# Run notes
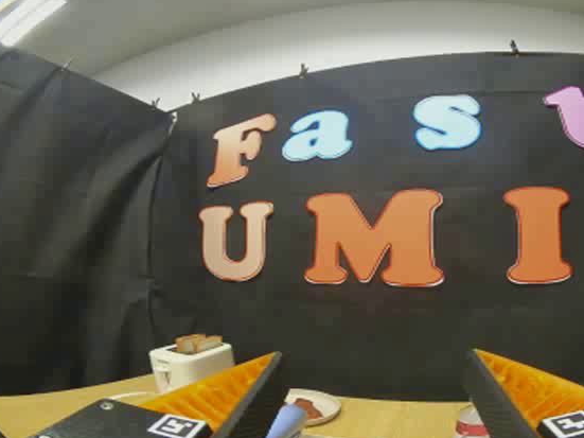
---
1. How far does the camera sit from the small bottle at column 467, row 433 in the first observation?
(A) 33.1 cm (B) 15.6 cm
A
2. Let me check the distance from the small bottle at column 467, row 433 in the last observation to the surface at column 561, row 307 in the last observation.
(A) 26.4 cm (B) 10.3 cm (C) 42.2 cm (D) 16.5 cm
C
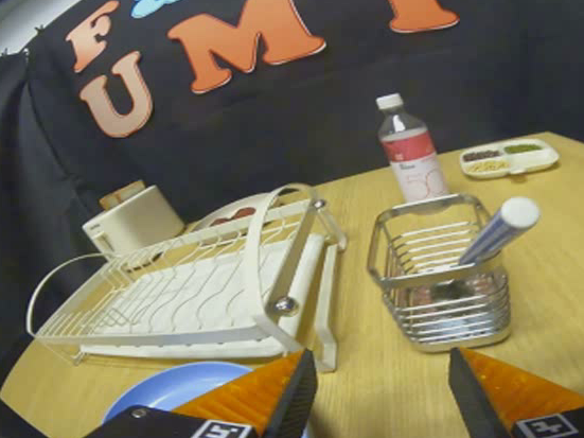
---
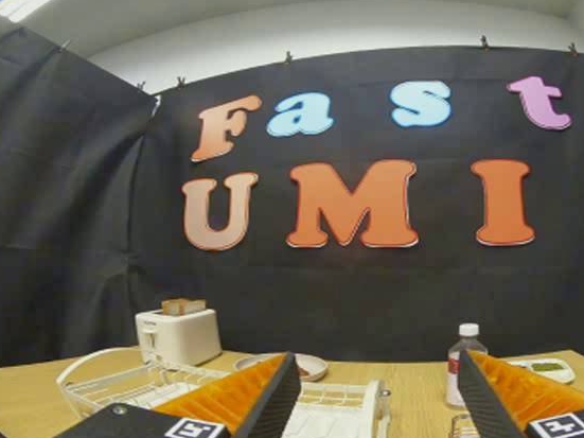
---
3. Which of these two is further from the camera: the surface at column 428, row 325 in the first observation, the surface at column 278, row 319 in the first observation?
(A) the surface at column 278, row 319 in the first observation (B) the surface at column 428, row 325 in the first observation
A
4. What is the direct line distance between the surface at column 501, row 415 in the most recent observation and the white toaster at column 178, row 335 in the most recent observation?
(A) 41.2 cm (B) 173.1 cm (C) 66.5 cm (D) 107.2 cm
C
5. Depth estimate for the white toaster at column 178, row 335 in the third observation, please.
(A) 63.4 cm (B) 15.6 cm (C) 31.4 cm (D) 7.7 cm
A
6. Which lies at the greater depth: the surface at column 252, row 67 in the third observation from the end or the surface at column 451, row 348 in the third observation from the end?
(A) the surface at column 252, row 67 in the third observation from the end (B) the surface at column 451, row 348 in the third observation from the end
A
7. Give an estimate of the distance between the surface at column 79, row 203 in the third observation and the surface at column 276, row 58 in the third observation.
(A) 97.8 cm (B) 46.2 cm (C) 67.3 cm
A
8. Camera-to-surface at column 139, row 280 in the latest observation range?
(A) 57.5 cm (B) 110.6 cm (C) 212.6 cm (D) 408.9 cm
B
